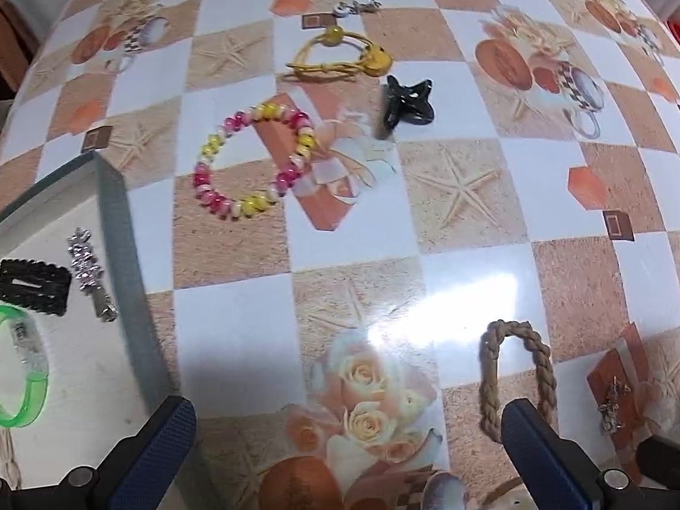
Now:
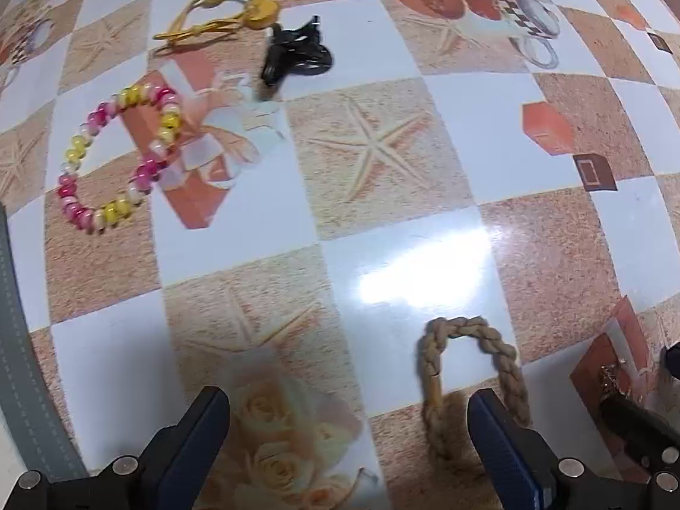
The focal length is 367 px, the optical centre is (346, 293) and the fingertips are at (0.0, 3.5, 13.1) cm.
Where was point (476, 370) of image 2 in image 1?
[521, 362]
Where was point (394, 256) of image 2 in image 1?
[471, 272]
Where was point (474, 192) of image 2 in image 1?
[529, 232]
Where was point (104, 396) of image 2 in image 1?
[222, 354]
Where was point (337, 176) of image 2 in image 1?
[435, 207]
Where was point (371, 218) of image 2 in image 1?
[456, 242]
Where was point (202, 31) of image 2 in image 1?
[329, 70]
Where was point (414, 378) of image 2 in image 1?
[477, 362]
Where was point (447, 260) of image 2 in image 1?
[507, 279]
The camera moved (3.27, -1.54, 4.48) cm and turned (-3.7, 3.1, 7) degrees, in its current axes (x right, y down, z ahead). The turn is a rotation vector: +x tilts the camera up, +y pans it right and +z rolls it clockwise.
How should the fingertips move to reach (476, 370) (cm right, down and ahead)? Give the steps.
Match in image 1: (521, 362)
Lens distortion: noticeable, but triangulation still works here
With the camera's turn undone = (521, 362) rotated by (3.7, -3.1, -7) degrees = (501, 317)
Parallax in y = 317 - 370 = -53 px
Pixels from centre = 317 - 293 = 24 px
Depth = (focal length · move down - pixels from centre · move ahead) / parallax = (367 · (-1.54) - 24 · 4.48) / (-53) = (-565.18 - 107.52) / (-53) = -672.7 / (-53) = 12.7 cm
Right of the camera ≈ 4.8 cm
Down from the camera ≈ 2.8 cm
From the fingertips = (right, down, depth) - fingertips = (4.8, 2.8, 12.7) - (0.0, 3.5, 13.1) = (4.8, -0.7, -0.4) cm
Between the fingers? maybe
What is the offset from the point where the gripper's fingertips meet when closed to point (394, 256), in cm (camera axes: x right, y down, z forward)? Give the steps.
Match in image 1: (471, 272)
Lens distortion: too large to triangulate
Estimated depth ≈ 13.2 cm
Right of the camera = (x - centre x) · depth / focal length = (394 - 346) · 13.2 / 367 = 1.7 cm
Down from the camera = (y - centre y) · depth / focal length = (256 - 293) · 13.2 / 367 = -1.3 cm
From the fingertips = (right, down, depth) - fingertips = (1.7, -1.3, 13.2) - (0.0, 3.5, 13.1) = (1.7, -4.8, 0.1) cm
Between the fingers? no
